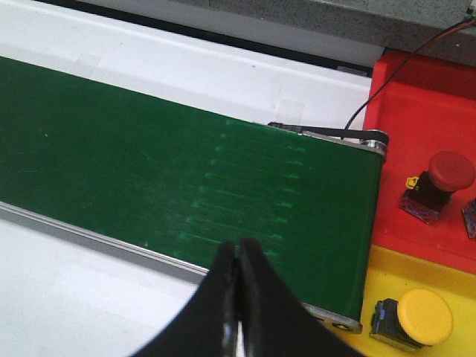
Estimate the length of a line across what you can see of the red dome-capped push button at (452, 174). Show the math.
Actual span ≈ 3.6 cm
Opposite edges: (452, 152), (452, 191)
Apparent span = 191 - 152 = 39 px
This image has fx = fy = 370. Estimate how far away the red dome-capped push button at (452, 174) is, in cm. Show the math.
Depth = focal length * actual span / apparent span = 370 * 3.6 / 39 = 34.2 cm
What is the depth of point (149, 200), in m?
0.314
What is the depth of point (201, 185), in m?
0.320
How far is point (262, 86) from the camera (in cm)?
46.8
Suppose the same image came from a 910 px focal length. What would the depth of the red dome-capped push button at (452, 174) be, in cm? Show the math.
Depth = focal length * actual span / apparent span = 910 * 3.6 / 39 = 84.0 cm
